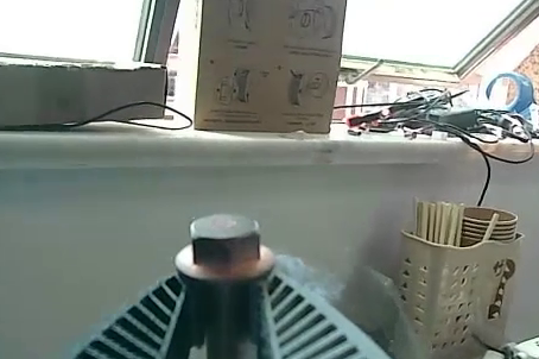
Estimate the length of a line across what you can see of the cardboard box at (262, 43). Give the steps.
Physical span ≈ 19.7 cm
Edge pixels: (180, 38), (339, 48)
Apparent span = sqrt((339 - 180)^2 + (48 - 38)^2) = 159 px
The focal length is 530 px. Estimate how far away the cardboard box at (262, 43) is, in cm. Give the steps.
Distance = focal length * physical span / apparent span = 530 * 19.7 / 159 = 65.7 cm
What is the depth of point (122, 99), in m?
0.511
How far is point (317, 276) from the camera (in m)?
0.668
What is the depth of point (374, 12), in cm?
124.2
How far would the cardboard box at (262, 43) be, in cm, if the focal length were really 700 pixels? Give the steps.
Distance = focal length * physical span / apparent span = 700 * 19.7 / 159 = 86.7 cm
